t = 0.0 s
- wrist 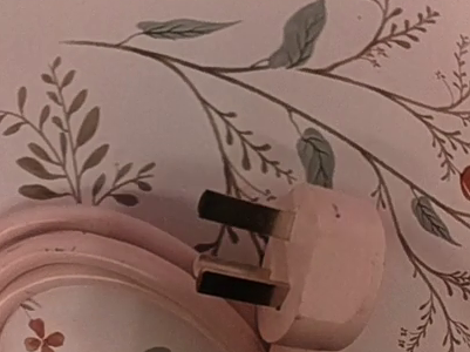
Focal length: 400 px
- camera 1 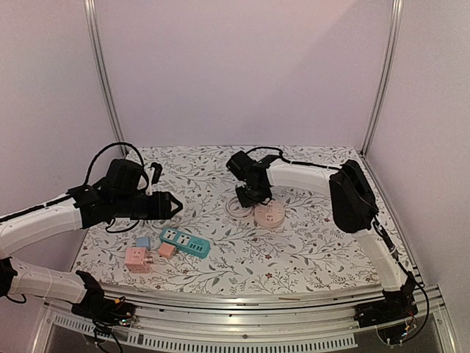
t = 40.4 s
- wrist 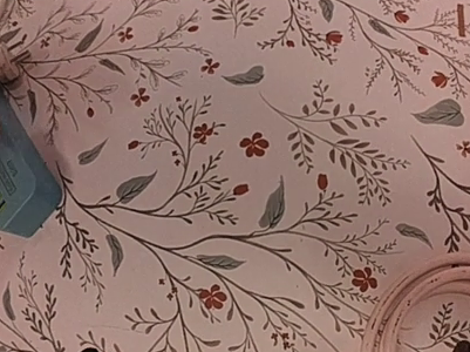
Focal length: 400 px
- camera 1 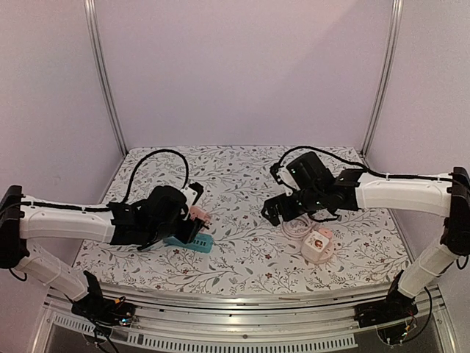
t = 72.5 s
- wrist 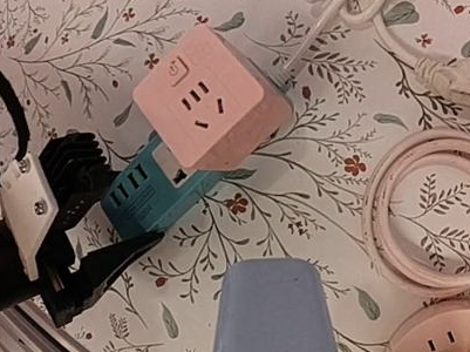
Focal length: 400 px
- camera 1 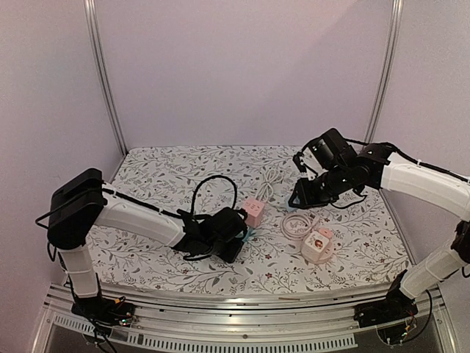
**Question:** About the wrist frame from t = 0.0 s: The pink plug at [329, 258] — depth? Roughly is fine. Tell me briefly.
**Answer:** Depth: 69mm.

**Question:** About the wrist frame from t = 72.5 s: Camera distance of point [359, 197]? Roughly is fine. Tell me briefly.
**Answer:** The camera is 257mm from point [359, 197].

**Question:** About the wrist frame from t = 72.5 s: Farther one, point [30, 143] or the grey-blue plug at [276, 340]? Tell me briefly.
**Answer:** Point [30, 143] is further away.

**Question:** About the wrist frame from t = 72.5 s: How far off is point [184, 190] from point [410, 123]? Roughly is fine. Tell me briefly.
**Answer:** It comes to 161mm.

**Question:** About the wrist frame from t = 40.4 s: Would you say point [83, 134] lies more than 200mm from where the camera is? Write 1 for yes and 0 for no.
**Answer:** 1

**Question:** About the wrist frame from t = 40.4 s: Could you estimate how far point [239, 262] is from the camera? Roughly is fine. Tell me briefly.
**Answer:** 231mm from the camera.

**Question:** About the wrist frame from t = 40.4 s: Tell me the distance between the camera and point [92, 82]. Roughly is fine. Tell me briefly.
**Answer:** It's roughly 293mm from the lens.

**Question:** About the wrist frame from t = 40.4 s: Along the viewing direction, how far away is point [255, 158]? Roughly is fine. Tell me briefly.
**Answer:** Maybe 246mm.

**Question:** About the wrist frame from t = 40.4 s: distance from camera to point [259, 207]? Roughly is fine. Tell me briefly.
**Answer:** The depth is 237mm.

